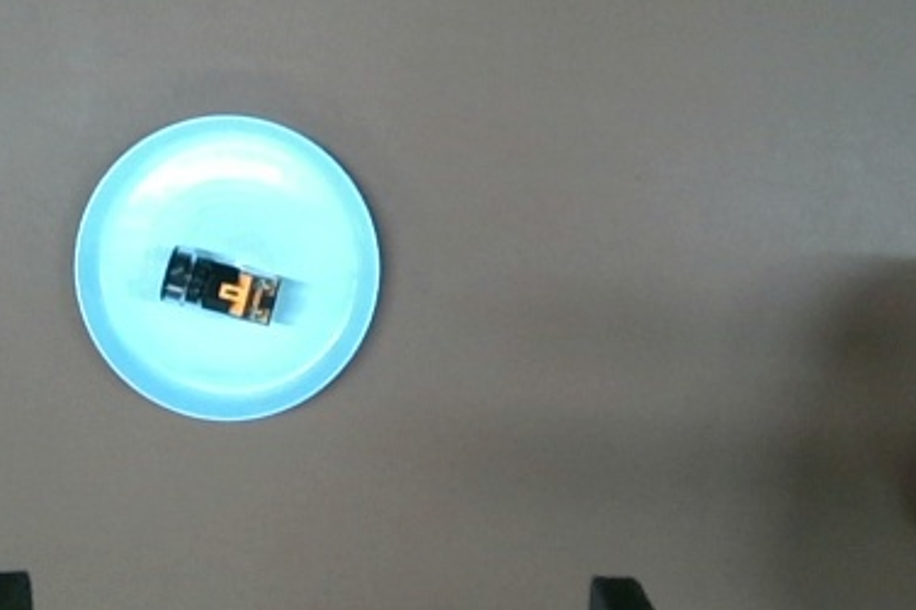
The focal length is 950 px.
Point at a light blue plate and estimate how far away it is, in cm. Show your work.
Location: (241, 190)
Endpoints: (76, 268), (380, 268)
Apparent size = 380 − 76 = 304 px
Physical size ≈ 18.7 cm
Distance = focal length × physical size / apparent size = 950 × 18.7 / 304 = 58.4 cm
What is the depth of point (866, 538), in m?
0.595
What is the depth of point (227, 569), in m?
0.602
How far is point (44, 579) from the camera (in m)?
0.603
